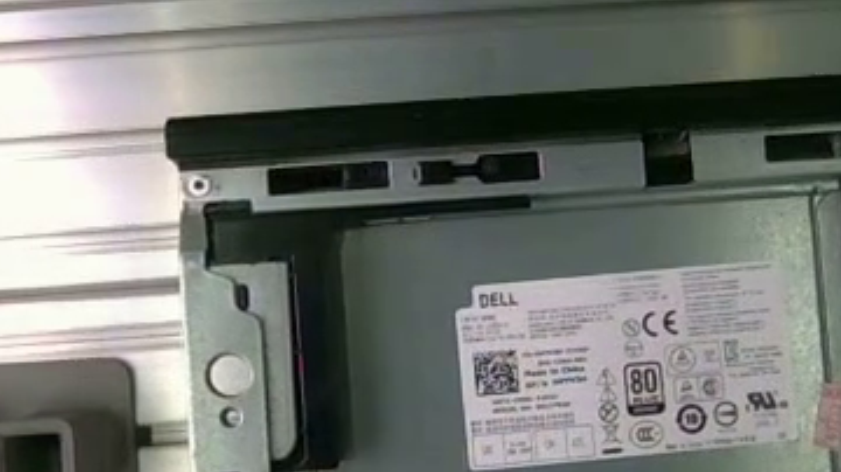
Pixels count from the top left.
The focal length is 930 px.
the white label @ [652, 361] span across (cm):
4.2
